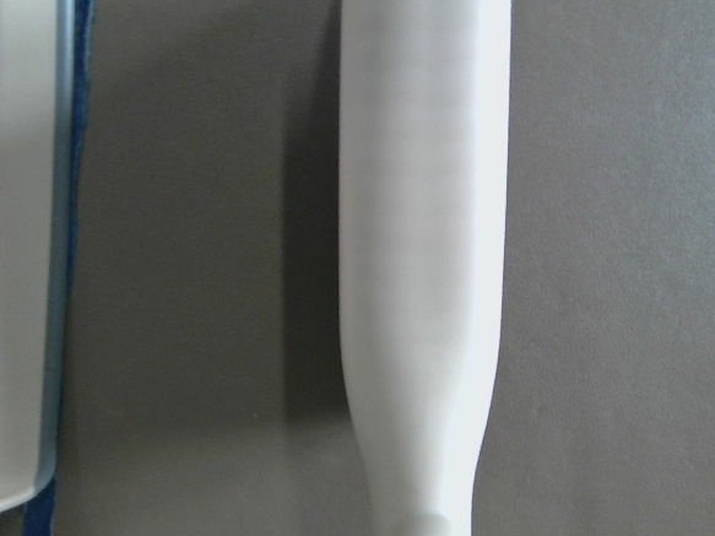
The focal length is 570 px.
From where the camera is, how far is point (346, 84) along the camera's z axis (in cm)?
13.4

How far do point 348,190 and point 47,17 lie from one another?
0.449 feet

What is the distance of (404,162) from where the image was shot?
0.405ft

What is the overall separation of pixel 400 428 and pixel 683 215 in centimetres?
13.7

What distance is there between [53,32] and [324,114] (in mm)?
95

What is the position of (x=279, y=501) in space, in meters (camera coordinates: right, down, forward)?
(-0.026, 0.078, 0.189)

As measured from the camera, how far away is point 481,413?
12.4cm

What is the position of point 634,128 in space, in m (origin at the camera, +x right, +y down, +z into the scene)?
(0.095, -0.048, 0.193)

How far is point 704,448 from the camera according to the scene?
0.625 feet

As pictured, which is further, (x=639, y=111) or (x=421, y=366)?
(x=639, y=111)

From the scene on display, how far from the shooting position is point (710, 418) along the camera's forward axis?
0.191 metres

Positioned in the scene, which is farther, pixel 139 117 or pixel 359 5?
pixel 139 117

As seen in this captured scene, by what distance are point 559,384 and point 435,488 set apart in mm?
92

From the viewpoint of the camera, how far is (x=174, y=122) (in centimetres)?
19.3

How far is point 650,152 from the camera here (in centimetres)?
19.3

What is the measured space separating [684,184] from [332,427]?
0.478ft

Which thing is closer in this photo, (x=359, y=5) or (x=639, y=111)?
(x=359, y=5)

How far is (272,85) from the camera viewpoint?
193 mm

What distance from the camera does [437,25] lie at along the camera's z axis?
12.6 cm

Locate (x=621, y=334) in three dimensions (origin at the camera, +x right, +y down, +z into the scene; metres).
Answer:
(0.090, 0.023, 0.191)

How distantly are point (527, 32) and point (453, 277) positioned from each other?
0.117 m
